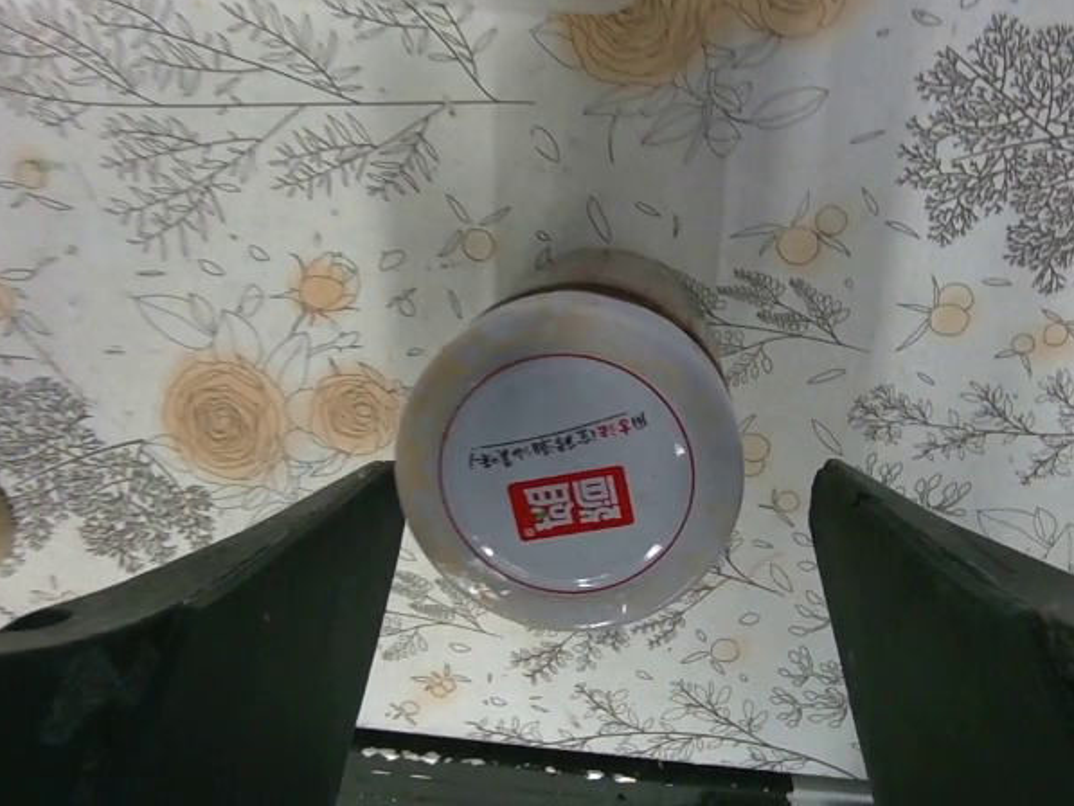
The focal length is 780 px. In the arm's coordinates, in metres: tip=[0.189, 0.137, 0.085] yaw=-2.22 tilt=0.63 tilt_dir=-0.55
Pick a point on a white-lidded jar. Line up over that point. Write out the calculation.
White-lidded jar: pixel (565, 454)
Where the gripper would land: (604, 478)
Offset right in the picture ≈ -0.005 m
Offset up in the picture ≈ 0.011 m
Picture right, in the arm's axes = (cos(yaw), sin(yaw)) = (cos(-2.22), sin(-2.22)) = (-0.605, -0.797)
Picture up, in the arm's axes = (-sin(yaw), cos(yaw)) = (0.797, -0.605)
Move = offset right × picture right + offset up × picture up = -0.005 × (-0.605, -0.797) + 0.011 × (0.797, -0.605) = (0.012, -0.003) m
New position = tip + move = (0.189, 0.137) + (0.012, -0.003) = (0.201, 0.134) m
Length of the move = √(0.012² + (-0.003)²) = 0.012 m
Lined up before the move (within 0.02 m)? 0.012 < 0.02, so yes
